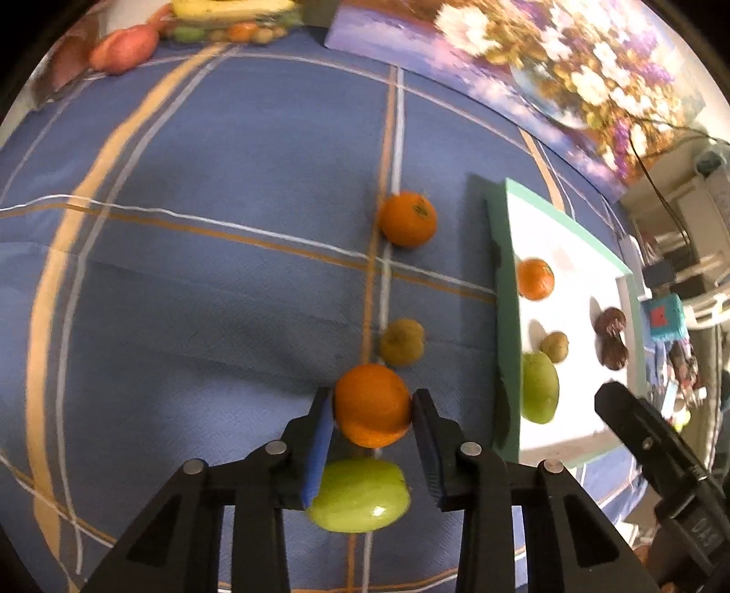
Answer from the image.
Operator: From this vantage point, how far off is the round orange mandarin near 372,403?
[1] 44 cm
[2] 89 cm
[3] 11 cm
[4] 22 cm
Robot: [3] 11 cm
Operator: From the camera, how far is the green oval mango near 358,494?
[1] 20 cm
[2] 10 cm
[3] 40 cm
Robot: [2] 10 cm
Operator: What's the camera's distance to the blue plaid counter near 205,296?
[1] 7 cm
[2] 2 cm
[3] 4 cm
[4] 13 cm
Robot: [4] 13 cm
Operator: how far apart the blue plaid counter near 205,296 and the green oval mango near 358,494
[1] 7 cm
[2] 12 cm
Robot: [2] 12 cm
Operator: Which is at less depth: pixel 358,530 or pixel 305,499?
[1] pixel 358,530
[2] pixel 305,499
Robot: [2] pixel 305,499
Operator: Is pixel 529,270 more in the foreground than pixel 442,94?
[1] Yes
[2] No
Robot: [1] Yes
Operator: which is nearer, pixel 525,237 or pixel 495,333
[1] pixel 525,237
[2] pixel 495,333
Robot: [2] pixel 495,333
Operator: So how far is the round orange mandarin near 372,403 from pixel 305,499? I need it in cm. No need to be exact.
Robot: 5 cm
